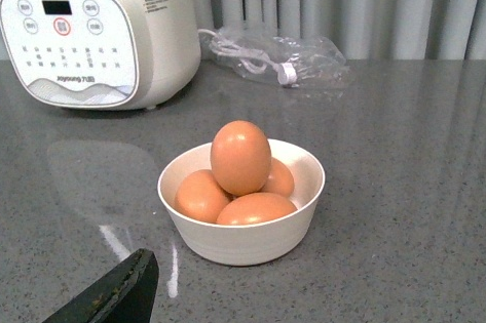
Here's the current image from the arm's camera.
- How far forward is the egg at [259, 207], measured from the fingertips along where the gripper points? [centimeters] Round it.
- I'd say 14 cm.
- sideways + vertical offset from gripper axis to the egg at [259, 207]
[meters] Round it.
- The sideways and vertical offset from the gripper's axis to the egg at [259, 207] is 0.02 m to the left and 0.08 m down.
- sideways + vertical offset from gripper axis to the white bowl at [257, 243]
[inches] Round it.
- In the gripper's own frame, pointing the fingers straight at the white bowl at [257, 243] calls for a shift of 1 in to the left and 4 in down.
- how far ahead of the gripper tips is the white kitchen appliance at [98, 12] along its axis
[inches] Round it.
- About 15 in along the axis.
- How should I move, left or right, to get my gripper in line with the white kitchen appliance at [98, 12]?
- From what I can see, left.
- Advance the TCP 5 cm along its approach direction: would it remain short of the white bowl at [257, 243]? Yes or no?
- yes
